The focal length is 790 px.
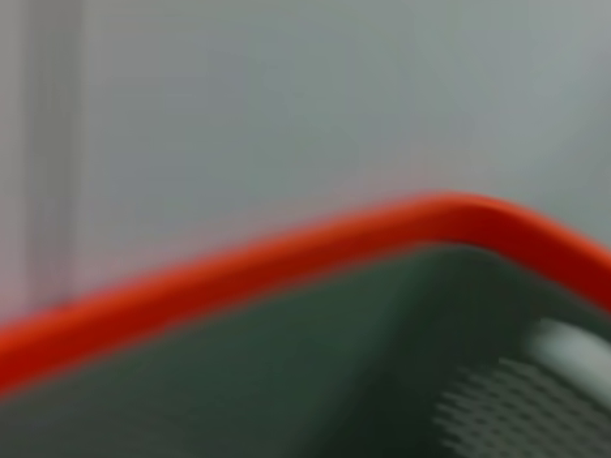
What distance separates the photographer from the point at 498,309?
39.4 centimetres

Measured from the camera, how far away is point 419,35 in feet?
1.06

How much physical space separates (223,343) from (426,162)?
127 mm

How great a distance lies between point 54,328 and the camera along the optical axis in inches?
10.81

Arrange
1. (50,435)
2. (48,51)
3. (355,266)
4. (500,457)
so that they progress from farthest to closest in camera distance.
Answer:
(500,457) > (355,266) > (50,435) > (48,51)

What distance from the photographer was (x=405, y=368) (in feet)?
1.38

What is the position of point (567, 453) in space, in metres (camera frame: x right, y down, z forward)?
(0.132, 0.113, 0.396)

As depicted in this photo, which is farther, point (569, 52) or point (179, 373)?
point (569, 52)

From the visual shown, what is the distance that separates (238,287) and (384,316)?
3.79 inches

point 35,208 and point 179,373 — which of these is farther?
point 179,373

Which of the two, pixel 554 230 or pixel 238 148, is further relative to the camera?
pixel 554 230

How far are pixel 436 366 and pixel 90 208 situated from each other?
0.729 ft

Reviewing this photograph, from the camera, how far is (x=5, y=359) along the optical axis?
0.880ft

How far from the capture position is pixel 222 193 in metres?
0.30

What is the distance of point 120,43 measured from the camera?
24.9 centimetres

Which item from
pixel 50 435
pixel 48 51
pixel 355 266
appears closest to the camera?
pixel 48 51

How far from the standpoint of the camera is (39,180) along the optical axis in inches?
10.19

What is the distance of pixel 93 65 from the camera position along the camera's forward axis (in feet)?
0.81

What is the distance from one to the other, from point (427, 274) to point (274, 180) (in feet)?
0.34

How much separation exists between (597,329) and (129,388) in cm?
21.0

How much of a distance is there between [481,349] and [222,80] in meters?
0.21

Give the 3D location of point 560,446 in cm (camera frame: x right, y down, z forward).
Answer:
(12.9, 11.0, 39.8)

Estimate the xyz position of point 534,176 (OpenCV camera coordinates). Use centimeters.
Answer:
(12.5, -2.8, 43.5)
